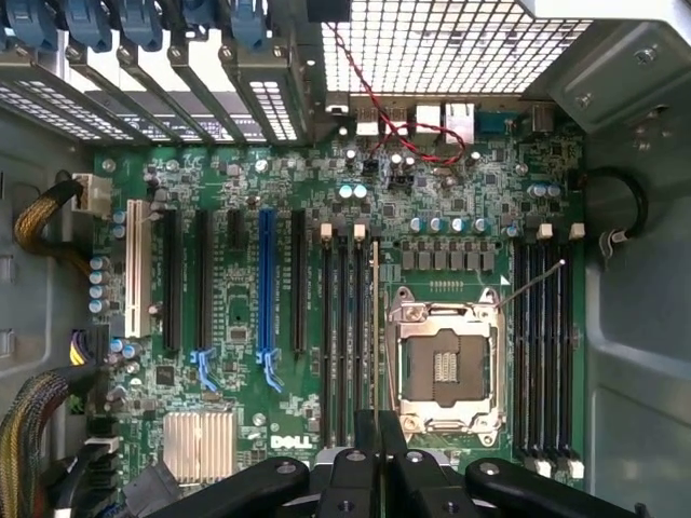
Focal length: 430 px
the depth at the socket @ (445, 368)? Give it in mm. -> roughly 275 mm
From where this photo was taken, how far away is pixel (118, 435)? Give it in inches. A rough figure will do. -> roughly 11 in
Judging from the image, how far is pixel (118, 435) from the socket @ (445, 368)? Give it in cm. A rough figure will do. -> roughly 22 cm
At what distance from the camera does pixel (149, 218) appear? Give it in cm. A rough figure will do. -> roughly 27 cm
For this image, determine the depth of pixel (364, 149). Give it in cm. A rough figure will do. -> roughly 28 cm
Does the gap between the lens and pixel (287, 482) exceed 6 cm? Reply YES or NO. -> YES
